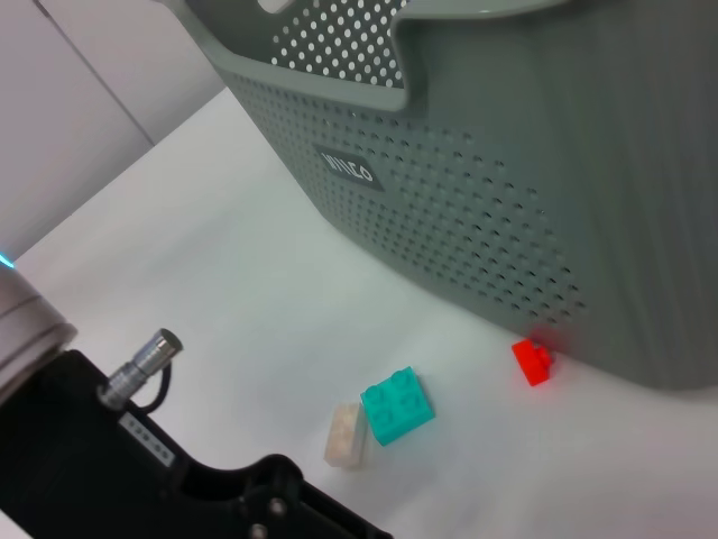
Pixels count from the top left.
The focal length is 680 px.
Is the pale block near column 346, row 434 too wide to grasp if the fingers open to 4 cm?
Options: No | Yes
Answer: No
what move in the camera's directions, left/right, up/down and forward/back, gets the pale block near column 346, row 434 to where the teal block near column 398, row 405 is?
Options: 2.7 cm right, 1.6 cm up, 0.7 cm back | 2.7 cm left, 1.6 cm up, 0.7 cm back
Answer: 2.7 cm right, 1.6 cm up, 0.7 cm back
